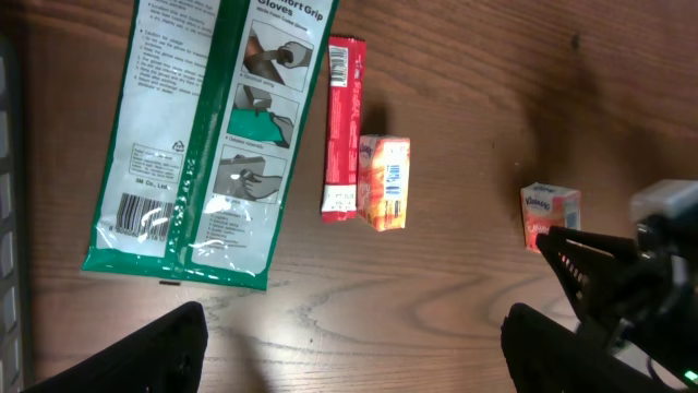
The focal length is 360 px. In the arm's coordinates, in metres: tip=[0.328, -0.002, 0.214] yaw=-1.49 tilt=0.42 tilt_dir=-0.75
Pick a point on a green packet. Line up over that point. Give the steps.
Green packet: at (207, 131)
Spot straight below the gripper: (270, 194)
Offset right in the picture: about -0.045 m
Offset up in the picture: about 0.050 m
Picture right, in the arm's axes = (cos(yaw), sin(yaw)) = (cos(-1.49), sin(-1.49)) = (0.081, -0.997)
Picture up, in the arm's axes = (-sin(yaw), cos(yaw)) = (0.997, 0.081)
Move = offset right * picture right + offset up * picture up = -0.045 * (0.081, -0.997) + 0.050 * (0.997, 0.081) = (0.046, 0.049) m
Target = tip + move = (0.328, -0.002) + (0.046, 0.049) = (0.374, 0.047) m
Length of the move = sqrt(0.046^2 + 0.049^2) = 0.067 m
Lined up already (within 0.02 m)? 0.067 >= 0.02, so no
